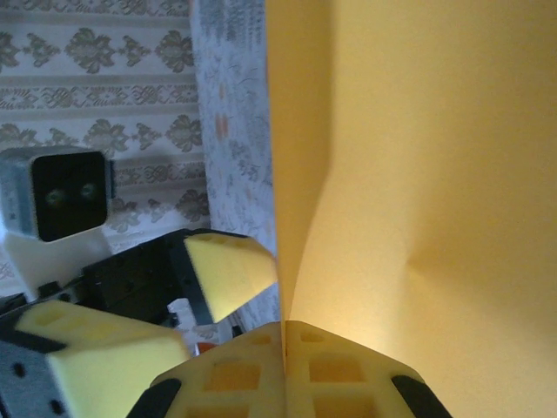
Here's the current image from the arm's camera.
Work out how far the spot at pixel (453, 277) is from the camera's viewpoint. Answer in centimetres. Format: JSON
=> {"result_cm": 11.9}
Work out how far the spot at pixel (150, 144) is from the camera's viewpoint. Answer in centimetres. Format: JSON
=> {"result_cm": 61.2}
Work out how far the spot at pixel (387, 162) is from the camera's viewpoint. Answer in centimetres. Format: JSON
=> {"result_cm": 14.2}
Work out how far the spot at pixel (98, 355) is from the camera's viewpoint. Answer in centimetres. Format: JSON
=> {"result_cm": 10.4}
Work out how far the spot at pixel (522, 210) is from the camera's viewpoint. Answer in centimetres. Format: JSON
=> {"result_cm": 9.4}
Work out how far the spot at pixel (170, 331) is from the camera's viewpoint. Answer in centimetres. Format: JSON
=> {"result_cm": 11.5}
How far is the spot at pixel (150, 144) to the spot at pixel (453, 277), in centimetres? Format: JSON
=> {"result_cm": 59.2}
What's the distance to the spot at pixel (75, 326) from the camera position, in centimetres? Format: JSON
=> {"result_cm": 11.8}
